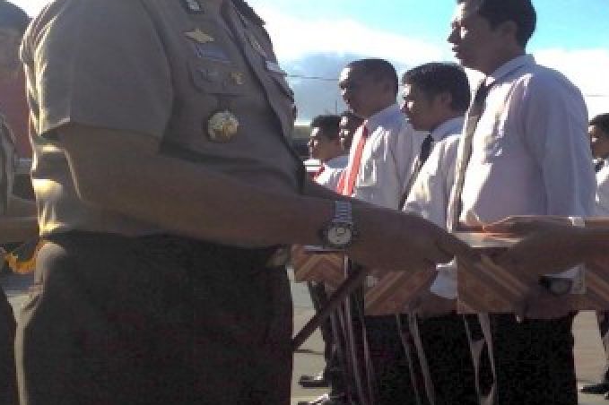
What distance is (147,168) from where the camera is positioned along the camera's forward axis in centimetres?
145

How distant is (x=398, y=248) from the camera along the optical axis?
1.65m

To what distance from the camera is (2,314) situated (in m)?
2.84

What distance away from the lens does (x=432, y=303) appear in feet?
11.9

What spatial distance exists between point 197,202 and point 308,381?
5.37 metres

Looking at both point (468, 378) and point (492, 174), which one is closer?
point (492, 174)

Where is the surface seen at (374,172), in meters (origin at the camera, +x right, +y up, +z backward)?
(0.39, 0.17, -4.83)

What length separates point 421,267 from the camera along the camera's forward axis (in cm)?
173

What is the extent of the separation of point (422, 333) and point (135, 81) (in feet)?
8.81

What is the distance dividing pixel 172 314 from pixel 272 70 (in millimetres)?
565

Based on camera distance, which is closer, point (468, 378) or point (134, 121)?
point (134, 121)

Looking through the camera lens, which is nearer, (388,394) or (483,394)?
(483,394)

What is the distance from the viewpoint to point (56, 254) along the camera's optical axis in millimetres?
1591

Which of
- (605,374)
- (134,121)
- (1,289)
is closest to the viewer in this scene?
(134,121)

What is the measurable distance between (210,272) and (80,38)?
1.52 feet

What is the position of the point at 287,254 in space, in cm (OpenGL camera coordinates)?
(-3, -10, -175)

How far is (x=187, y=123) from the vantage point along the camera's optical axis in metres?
1.57

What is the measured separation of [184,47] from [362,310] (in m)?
3.36

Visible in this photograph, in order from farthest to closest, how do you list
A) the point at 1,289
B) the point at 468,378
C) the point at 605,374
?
1. the point at 605,374
2. the point at 468,378
3. the point at 1,289

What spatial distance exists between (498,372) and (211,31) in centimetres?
187

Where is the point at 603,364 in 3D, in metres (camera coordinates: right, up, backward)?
(2.37, -1.29, -6.85)

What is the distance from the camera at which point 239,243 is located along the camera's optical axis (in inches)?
62.3

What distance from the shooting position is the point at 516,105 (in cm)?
312
